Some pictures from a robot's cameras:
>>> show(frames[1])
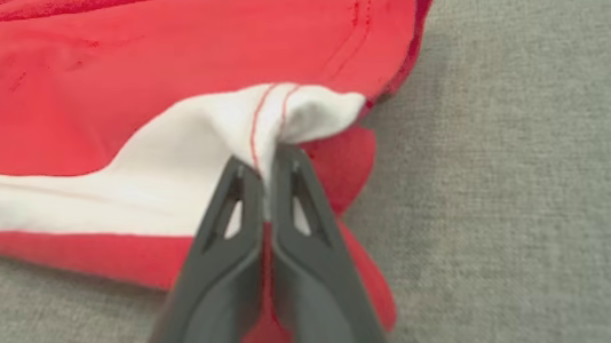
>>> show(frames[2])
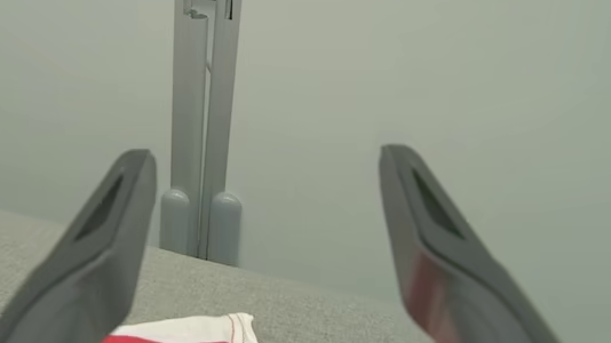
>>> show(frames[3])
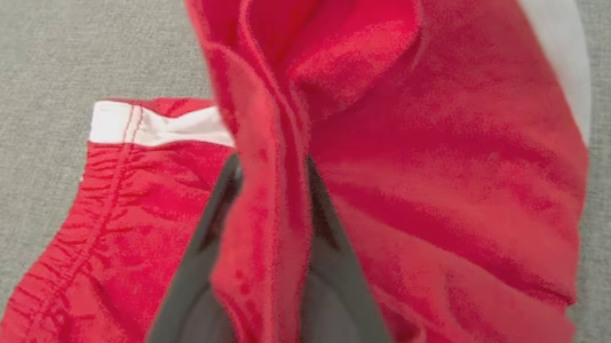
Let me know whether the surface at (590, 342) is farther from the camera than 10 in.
no

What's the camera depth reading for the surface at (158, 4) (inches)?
11.7 in

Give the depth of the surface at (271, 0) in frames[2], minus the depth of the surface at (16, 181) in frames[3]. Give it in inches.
13.1 in

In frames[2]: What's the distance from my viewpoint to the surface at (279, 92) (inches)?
25.7 in

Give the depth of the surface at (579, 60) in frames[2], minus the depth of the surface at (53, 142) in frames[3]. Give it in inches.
12.1 in

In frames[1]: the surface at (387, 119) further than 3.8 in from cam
yes

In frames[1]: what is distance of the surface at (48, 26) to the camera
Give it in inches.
8.3 in

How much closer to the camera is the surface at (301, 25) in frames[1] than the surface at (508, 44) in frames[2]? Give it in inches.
16.3 in

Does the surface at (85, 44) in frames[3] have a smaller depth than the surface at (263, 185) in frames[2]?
yes

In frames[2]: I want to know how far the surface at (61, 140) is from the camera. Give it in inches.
28.2 in

